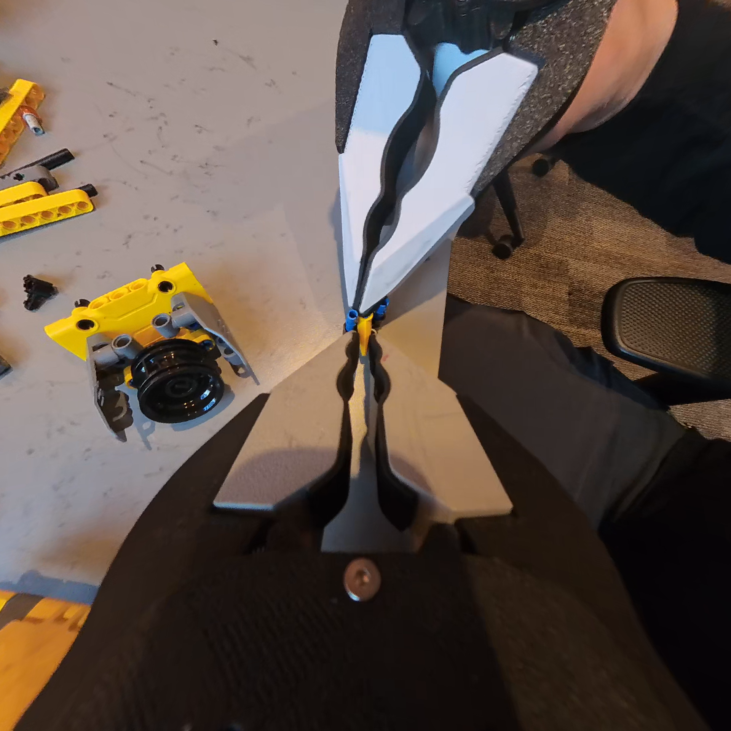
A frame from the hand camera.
What's the length of the vector from point (332, 312) to point (51, 117), in millimeters? -> Roughly 196 mm.
How far into the scene is point (541, 531), counting from the camera, in millimeters? -> Roughly 60 mm.
i need the depth for point (332, 312)
Use millimeters. -> Roughly 165 mm.
Figure out whether point (431, 286) or point (110, 481) is nearer the camera. -> Point (110, 481).
